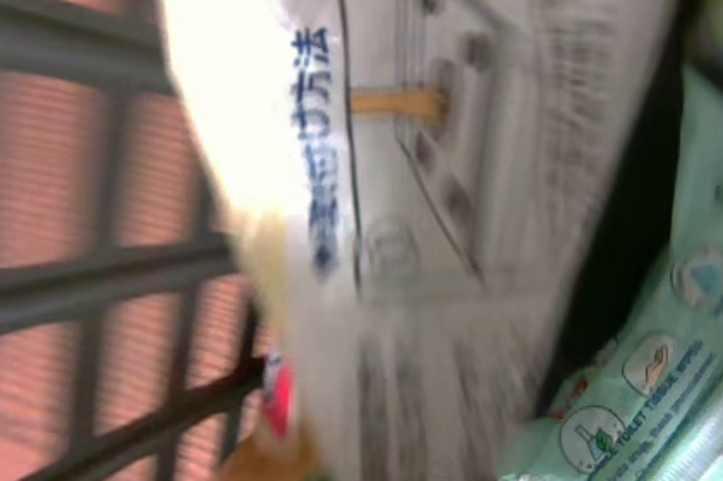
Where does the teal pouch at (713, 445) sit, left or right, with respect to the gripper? right
